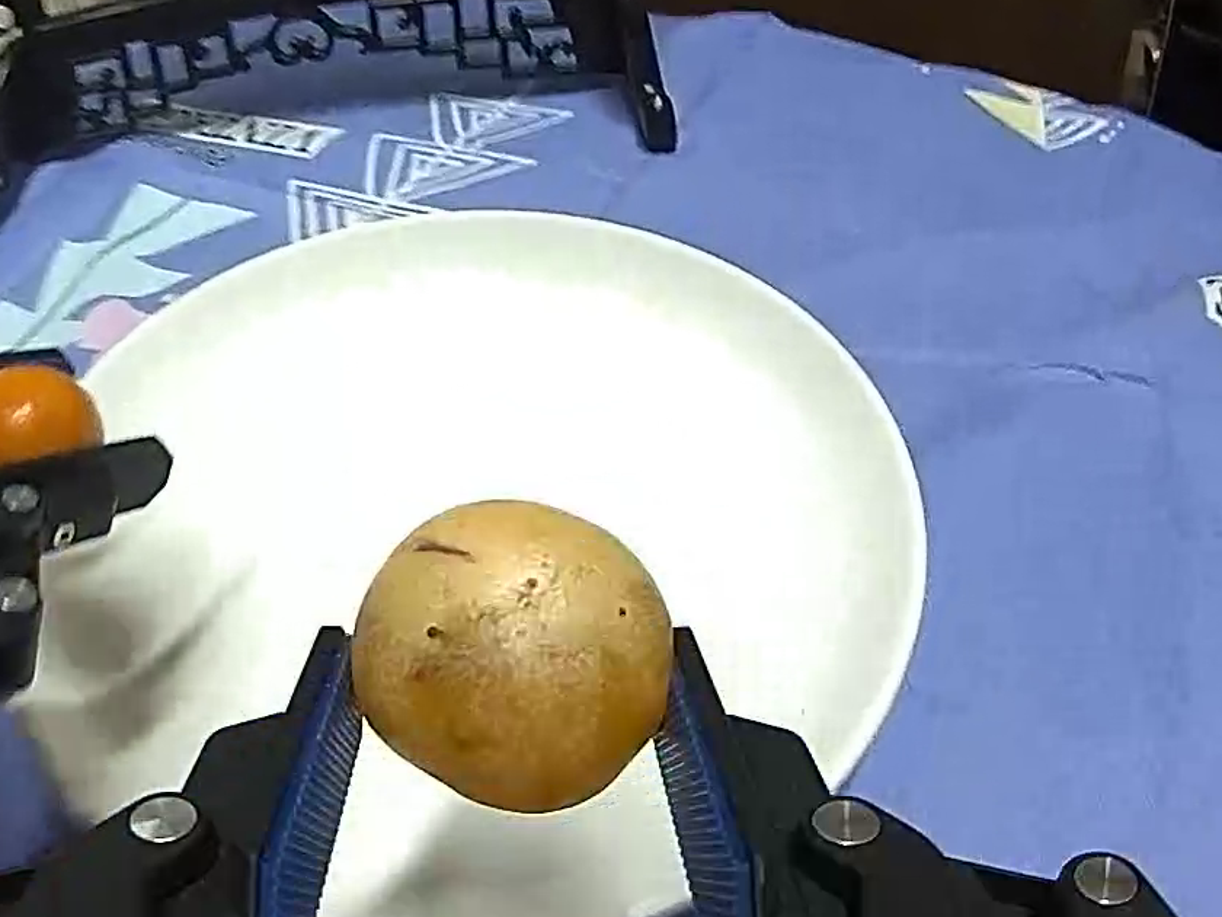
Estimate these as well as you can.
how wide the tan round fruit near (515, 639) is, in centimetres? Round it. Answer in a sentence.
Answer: From the image, the width of the tan round fruit near (515, 639) is estimated at 4 centimeters.
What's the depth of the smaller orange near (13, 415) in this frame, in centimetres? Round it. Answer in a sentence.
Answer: From where the picture was taken, the smaller orange near (13, 415) is about 17 centimeters away.
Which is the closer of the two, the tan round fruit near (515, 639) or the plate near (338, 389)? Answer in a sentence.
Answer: Checking the tan round fruit near (515, 639) against the plate near (338, 389), the one with less depth is the tan round fruit.
